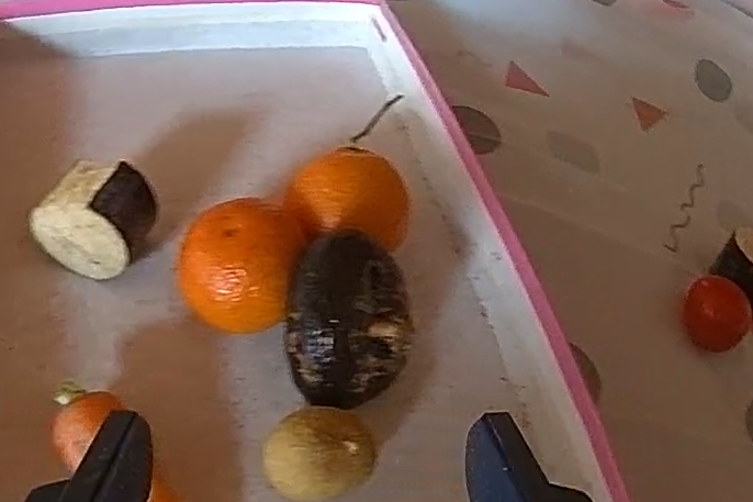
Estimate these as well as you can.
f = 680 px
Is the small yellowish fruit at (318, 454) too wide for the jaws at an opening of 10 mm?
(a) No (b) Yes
(b)
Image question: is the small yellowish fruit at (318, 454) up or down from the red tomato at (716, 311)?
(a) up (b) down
(b)
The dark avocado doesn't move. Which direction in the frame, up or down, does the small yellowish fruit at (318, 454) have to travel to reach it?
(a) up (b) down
(a)
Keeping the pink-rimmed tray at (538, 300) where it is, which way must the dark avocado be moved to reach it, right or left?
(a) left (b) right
(b)
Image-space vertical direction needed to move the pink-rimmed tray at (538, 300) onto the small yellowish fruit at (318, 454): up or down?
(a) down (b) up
(a)
